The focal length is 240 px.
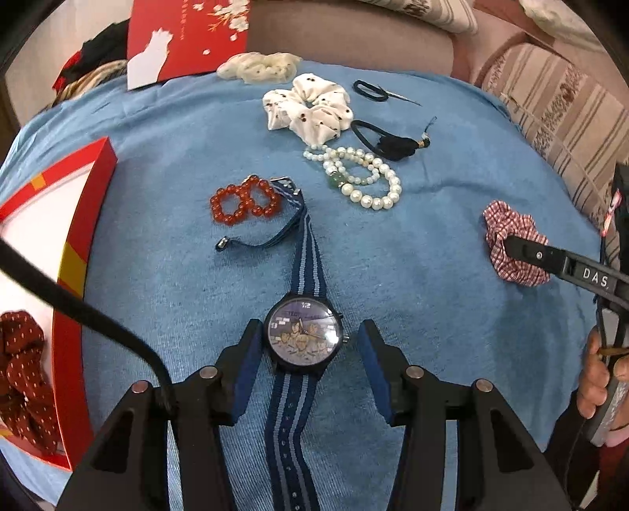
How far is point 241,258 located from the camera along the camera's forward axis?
0.458ft

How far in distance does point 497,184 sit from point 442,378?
25.0cm

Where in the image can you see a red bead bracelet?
(246,199)

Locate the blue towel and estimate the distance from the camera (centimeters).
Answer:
(432,256), 15.9 centimeters

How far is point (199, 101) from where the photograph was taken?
22.3cm

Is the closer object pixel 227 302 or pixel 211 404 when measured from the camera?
pixel 211 404

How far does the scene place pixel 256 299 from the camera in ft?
0.421

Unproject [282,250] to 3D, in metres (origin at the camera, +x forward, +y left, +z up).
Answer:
(0.146, 0.018, 0.008)

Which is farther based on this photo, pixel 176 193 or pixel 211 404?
pixel 176 193

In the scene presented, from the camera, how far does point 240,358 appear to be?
0.279ft

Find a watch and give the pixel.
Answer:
[303,339]

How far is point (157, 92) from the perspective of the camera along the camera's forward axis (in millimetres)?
252

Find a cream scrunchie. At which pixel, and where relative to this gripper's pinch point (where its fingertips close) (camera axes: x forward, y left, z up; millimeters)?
(259,66), offset (123, 76, 314)

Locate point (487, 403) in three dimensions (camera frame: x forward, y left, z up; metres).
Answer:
(0.051, -0.055, -0.044)

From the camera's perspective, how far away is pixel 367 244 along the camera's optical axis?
156 mm

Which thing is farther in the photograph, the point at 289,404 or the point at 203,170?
the point at 203,170

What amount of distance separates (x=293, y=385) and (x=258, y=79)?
35.5 centimetres

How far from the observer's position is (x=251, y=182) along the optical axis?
0.167 meters

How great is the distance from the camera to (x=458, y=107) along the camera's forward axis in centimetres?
34.4

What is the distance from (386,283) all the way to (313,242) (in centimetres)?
5.1

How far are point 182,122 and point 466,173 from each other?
1.053 feet

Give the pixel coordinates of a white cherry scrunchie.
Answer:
(310, 105)

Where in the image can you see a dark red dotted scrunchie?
(21, 377)
